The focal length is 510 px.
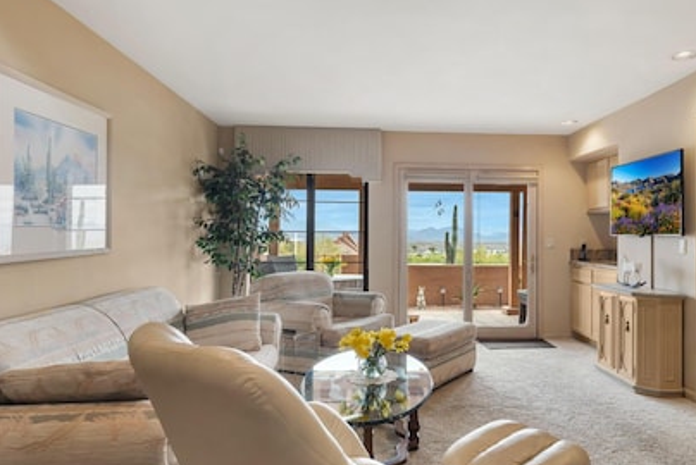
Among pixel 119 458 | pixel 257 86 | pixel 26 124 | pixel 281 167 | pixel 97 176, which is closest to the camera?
pixel 119 458

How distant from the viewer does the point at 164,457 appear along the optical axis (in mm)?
1804

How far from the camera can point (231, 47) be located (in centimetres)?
354

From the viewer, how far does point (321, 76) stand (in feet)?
13.5

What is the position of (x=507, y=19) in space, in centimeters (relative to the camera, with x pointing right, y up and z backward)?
(91, 120, -280)

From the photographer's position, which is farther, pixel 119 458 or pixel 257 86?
pixel 257 86

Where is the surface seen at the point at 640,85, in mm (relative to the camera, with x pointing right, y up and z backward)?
(2408, 1219, -3925)

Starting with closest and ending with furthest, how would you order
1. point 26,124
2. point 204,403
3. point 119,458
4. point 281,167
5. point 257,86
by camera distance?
point 204,403 < point 119,458 < point 26,124 < point 257,86 < point 281,167

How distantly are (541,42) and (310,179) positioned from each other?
3632 millimetres

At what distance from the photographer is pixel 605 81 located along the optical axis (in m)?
3.87

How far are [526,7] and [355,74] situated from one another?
1.63 meters

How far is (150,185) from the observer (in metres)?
4.29

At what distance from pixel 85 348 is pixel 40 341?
0.26 meters

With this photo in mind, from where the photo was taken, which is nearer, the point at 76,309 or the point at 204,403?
the point at 204,403

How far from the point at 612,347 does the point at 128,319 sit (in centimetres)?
368

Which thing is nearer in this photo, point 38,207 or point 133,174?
point 38,207

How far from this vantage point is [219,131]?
244 inches

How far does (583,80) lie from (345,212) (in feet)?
10.7

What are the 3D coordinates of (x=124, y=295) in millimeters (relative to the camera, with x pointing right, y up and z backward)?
(-1385, -402, -3503)

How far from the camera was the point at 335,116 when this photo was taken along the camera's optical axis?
546cm

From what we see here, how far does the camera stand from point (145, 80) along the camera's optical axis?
415cm

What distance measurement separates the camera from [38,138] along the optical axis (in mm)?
2850

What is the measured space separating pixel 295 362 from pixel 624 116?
3779 mm
